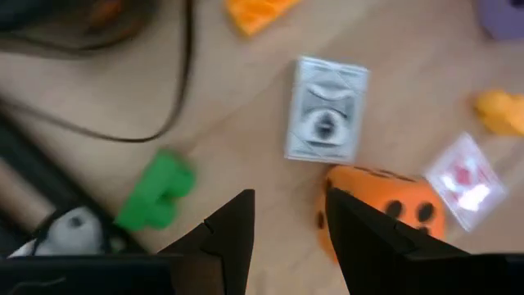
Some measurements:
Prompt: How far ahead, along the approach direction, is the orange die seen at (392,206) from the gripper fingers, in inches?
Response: 2.5in

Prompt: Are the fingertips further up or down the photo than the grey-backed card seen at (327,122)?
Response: down

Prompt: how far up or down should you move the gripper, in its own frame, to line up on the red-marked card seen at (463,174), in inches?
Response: down: 2.8in

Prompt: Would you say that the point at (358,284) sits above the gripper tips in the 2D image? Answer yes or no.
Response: no

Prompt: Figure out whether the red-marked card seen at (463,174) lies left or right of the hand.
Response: right

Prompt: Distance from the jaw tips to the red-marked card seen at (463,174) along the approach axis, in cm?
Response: 17.1cm

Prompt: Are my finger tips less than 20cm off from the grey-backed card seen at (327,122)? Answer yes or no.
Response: yes

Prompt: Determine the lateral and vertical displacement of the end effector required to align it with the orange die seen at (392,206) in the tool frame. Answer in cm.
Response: right: 7.9cm / down: 4.4cm

